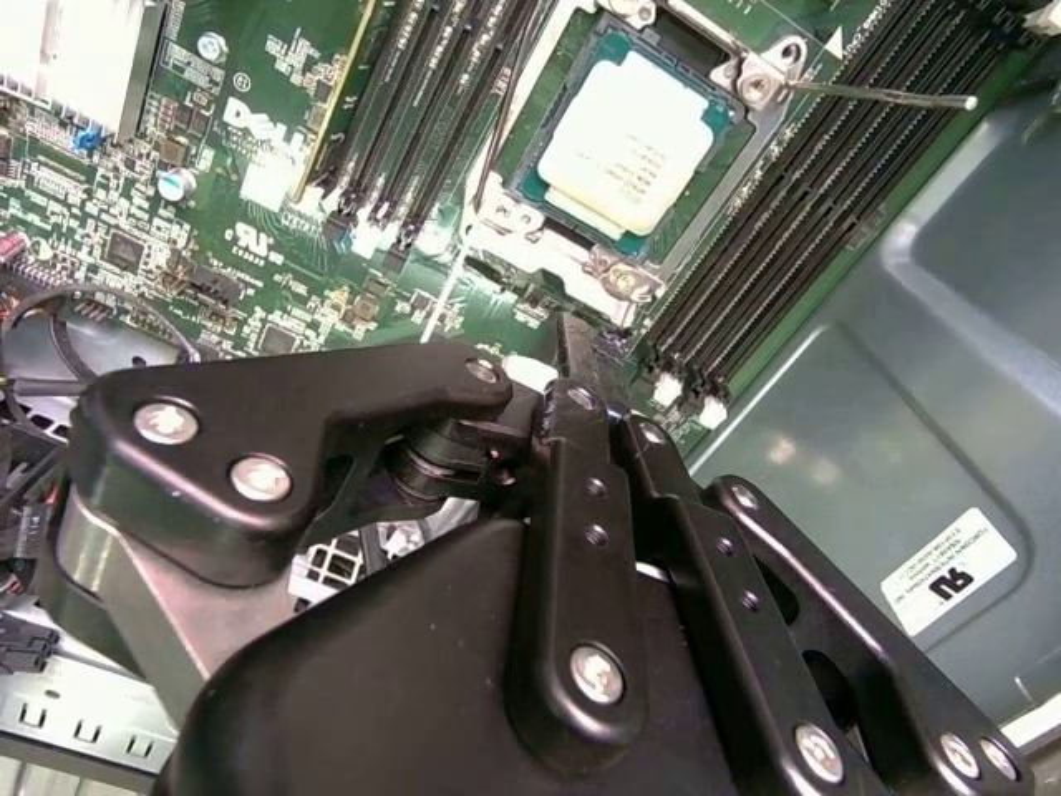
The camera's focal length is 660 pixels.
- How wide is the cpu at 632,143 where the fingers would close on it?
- It's about 44 millimeters across.
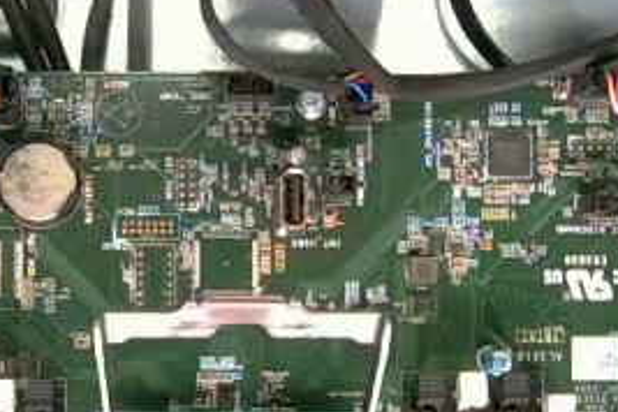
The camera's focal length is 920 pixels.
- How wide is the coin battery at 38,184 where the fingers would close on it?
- It's about 21 millimeters across.
